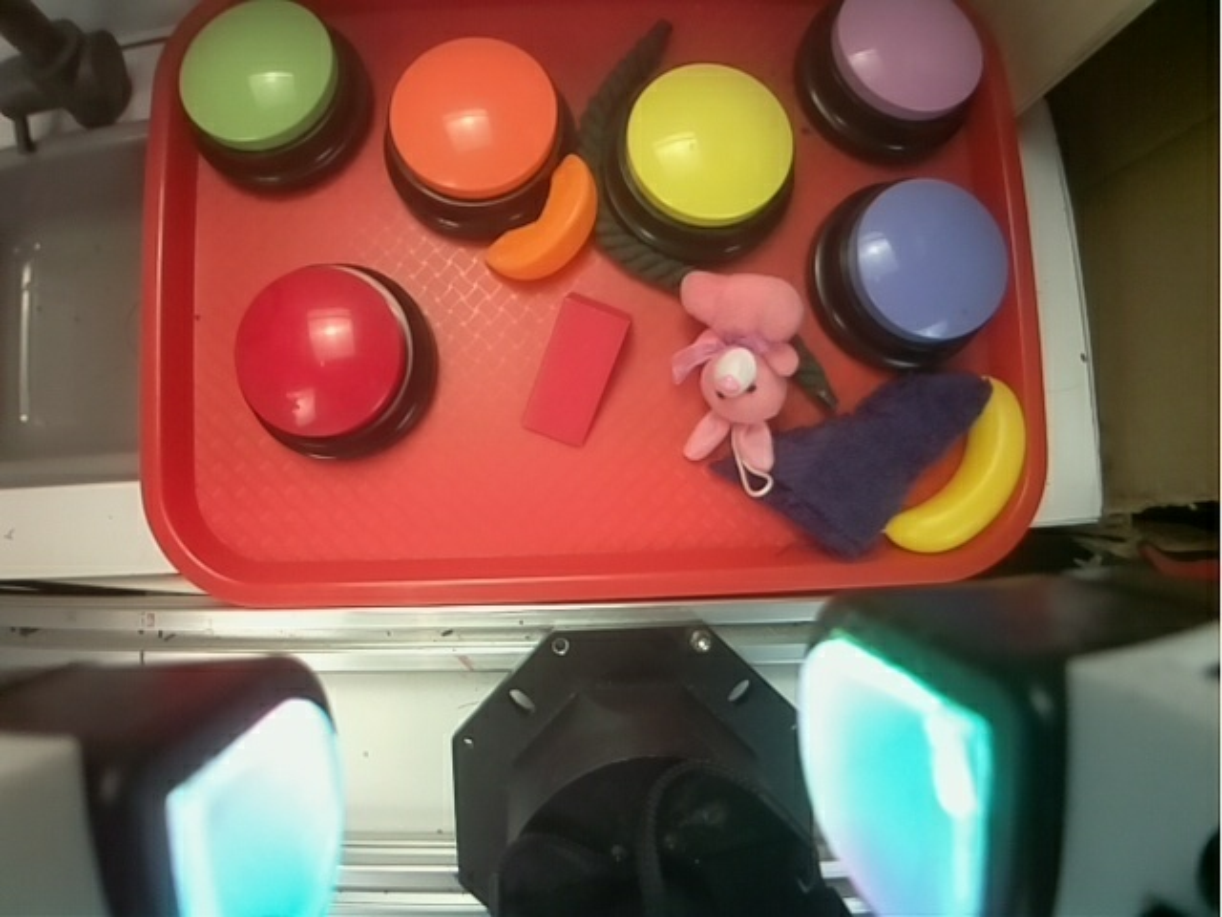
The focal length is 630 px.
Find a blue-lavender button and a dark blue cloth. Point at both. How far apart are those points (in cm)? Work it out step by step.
Blue-lavender button: pixel (927, 258), depth ≈ 26.0 cm
Dark blue cloth: pixel (869, 461), depth ≈ 27.2 cm
Offset in the image plane ≈ 8.8 cm
Depth offset = 27.2 - 26.0 = 1.2 cm
Distance = √(offset in the image plane² + depth offset²) = √(8.8² + 1.2²) = 8.9 cm
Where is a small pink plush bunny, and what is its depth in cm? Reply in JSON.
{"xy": [743, 365], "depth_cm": 25.0}
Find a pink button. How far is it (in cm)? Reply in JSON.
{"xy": [907, 58], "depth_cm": 26.2}
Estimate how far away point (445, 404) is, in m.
0.287
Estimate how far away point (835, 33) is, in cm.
26.4
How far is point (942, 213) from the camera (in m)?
0.262
